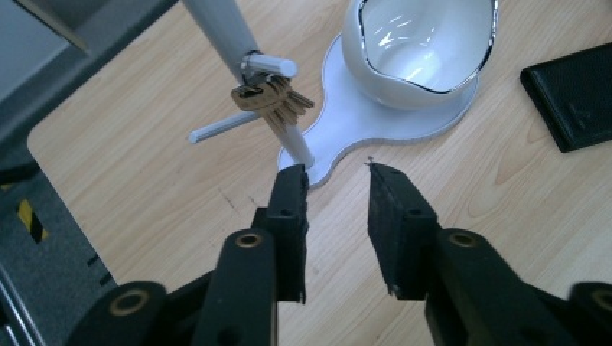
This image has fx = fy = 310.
1. Okay, the peg at 272,65 versus the surface at 205,74: which one's closer to the camera?
The peg at 272,65
2. What distance is the surface at 59,84 from the camera at? Answer in centimetres.
124.2 cm
3. What's the distance from my viewpoint to the surface at 13,170? Answer in centimetres.
114.5 cm
4. So how far away from us is the surface at 253,105 in this picture? Answer in centimetres.
18.5 cm
5. Could you tell me how far apart the surface at 253,105 and the peg at 272,65 really are? Answer in centimetres.
4.5 cm
6. If I'm looking through this camera, how far away is the surface at 243,189? Answer in centimetres.
34.6 cm
7. Is the surface at 373,159 less than 10 cm away from where the picture was taken?
No
